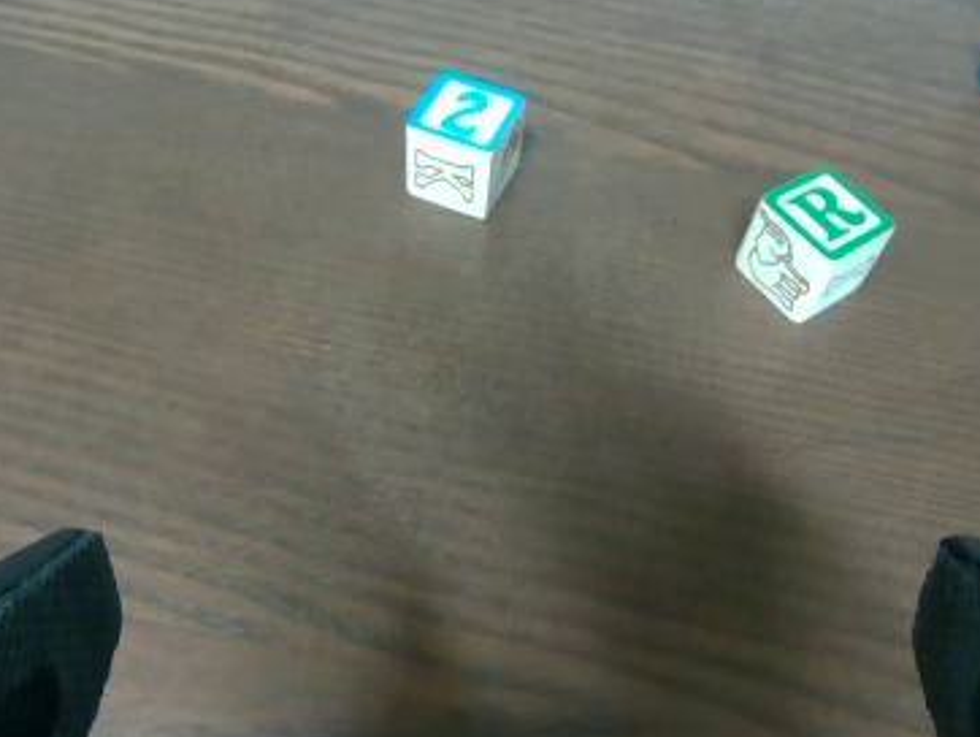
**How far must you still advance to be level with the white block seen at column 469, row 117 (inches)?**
Roughly 7.4in ahead of the tips.

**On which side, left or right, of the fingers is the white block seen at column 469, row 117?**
Confirmed: left.

